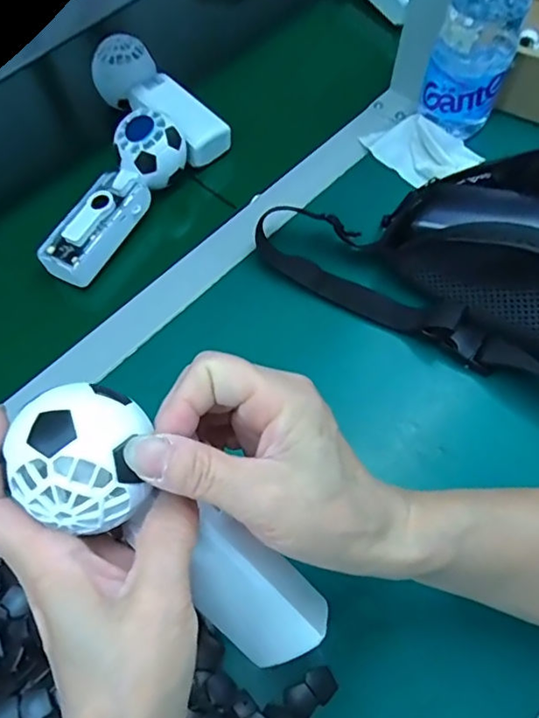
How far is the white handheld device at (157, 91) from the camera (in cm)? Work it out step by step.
Opposite edges: (98, 45), (216, 159)
Physical span ≈ 16.0 cm
Span in pixels = √((216 − 98)² + (159 − 45)²) = 164 px
Focal length ≈ 510 px
Depth = focal length × physical span / span in pixels = 510 × 16.0 / 164 = 49.8 cm
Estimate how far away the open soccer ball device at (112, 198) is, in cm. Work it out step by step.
Opposite edges: (169, 118), (64, 282)
Physical span ≈ 16.7 cm
Span in pixels = √((169 − 64)² + (282 − 118)²) = 195 px
Depth = focal length × physical span / span in pixels = 510 × 16.7 / 195 = 43.7 cm
